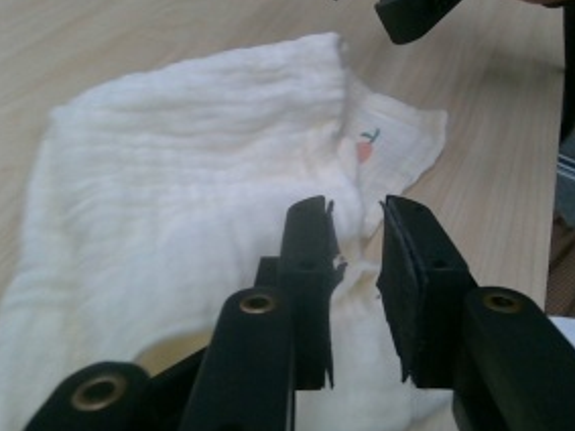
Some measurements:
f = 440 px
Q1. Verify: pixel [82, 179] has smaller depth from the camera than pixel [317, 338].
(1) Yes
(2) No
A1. 2

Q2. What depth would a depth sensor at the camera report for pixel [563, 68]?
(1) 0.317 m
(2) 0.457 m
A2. 1

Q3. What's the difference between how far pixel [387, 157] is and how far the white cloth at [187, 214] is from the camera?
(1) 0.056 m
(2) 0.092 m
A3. 1

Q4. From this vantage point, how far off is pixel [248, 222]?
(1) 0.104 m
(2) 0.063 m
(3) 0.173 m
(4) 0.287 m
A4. 3

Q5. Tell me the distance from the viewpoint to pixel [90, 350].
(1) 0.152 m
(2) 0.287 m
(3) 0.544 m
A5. 1

